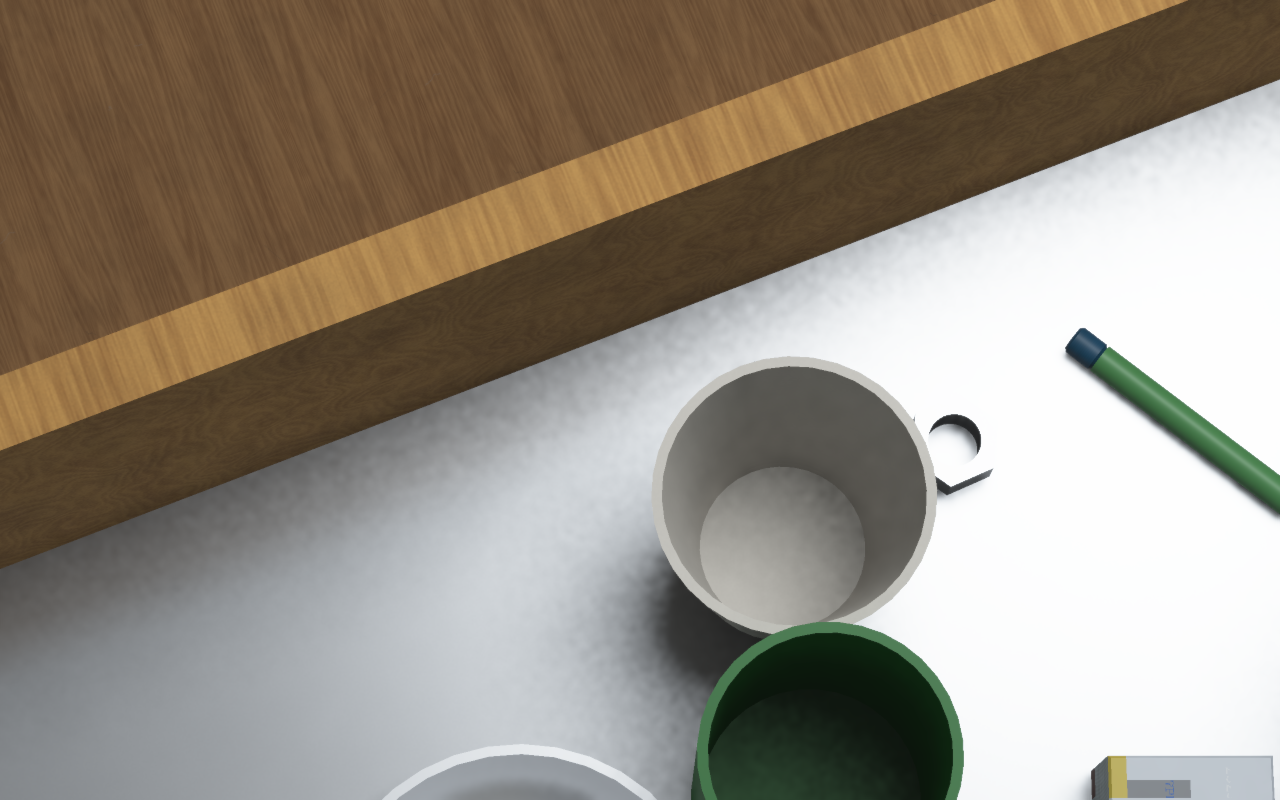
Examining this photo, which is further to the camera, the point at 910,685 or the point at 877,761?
the point at 877,761

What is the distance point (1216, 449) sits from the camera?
100.6 cm

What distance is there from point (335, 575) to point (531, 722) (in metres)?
0.076

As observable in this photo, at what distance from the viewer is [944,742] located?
0.904m

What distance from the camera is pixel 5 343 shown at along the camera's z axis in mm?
1925

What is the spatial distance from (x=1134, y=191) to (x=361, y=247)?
273 mm

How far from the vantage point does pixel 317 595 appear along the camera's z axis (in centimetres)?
100.5

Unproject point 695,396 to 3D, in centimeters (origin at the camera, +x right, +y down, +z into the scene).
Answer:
(1.6, -0.1, 93.4)

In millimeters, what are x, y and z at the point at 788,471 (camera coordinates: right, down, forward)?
(46, 22, 1010)

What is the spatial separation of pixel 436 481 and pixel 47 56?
1.026 meters

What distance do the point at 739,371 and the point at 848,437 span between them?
0.053m

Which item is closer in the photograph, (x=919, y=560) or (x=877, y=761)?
(x=919, y=560)

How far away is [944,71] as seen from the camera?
91.3 cm

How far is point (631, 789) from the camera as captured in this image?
3.169 feet

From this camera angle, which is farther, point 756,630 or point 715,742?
point 715,742

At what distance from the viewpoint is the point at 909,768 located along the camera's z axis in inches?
38.91

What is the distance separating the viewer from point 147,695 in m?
0.998
